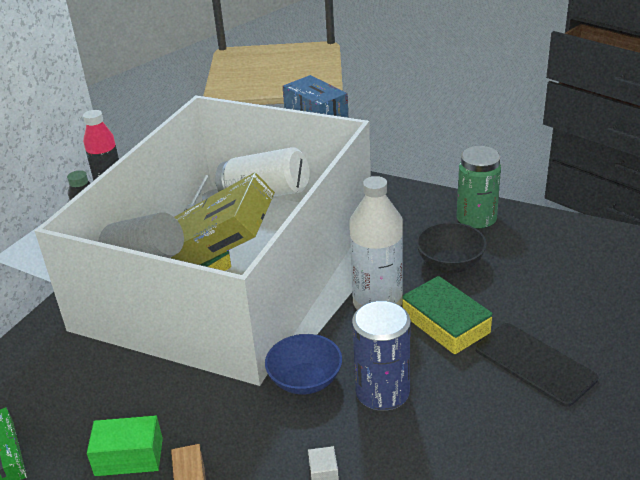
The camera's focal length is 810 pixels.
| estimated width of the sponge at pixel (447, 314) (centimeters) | 7 |
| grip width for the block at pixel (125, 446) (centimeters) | 8 |
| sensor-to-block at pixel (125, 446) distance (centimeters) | 90 |
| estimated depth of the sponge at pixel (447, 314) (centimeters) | 106 |
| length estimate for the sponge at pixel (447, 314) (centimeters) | 11 |
